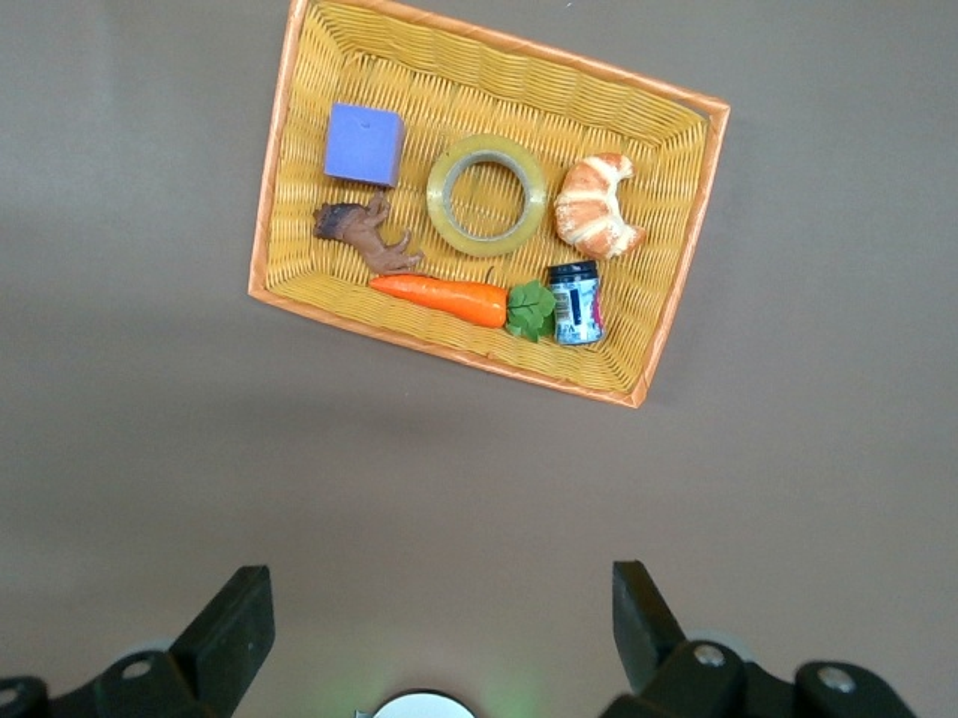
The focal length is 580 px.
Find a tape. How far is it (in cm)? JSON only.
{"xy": [481, 148], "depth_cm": 53.2}
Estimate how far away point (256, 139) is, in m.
0.576
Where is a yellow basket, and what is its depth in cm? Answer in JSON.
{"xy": [457, 81], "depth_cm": 55.4}
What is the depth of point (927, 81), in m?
0.546
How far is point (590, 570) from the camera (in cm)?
64.9
